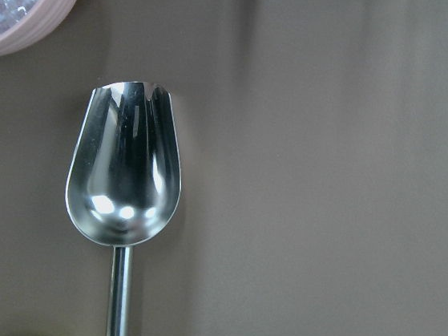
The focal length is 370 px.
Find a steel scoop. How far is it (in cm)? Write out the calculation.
Position in the image: (124, 168)
Edge pixels: (65, 195), (169, 221)
Size in the image = sqrt((169 - 65)^2 + (221 - 195)^2) = 107 px
Actual size: about 9.1 cm
Depth = focal length * actual size / size in the image = 370 * 9.1 / 107 = 31.5 cm
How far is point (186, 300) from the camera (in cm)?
36.2
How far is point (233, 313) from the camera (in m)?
0.36
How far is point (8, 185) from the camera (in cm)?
35.3
